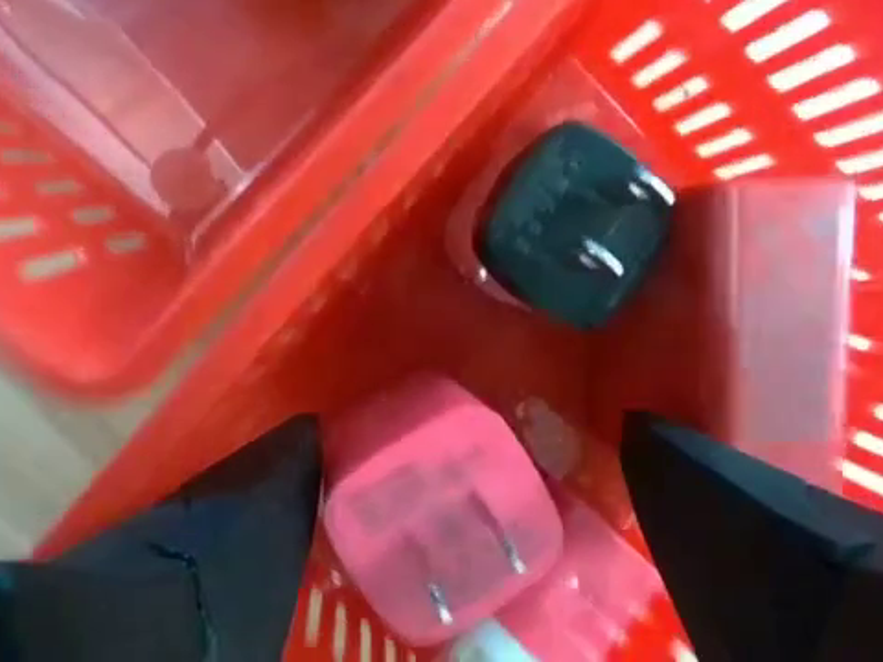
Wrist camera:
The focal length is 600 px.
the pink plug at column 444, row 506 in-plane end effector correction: left 0.008m; down 0.001m
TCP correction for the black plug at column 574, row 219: right 0.014m; up 0.038m
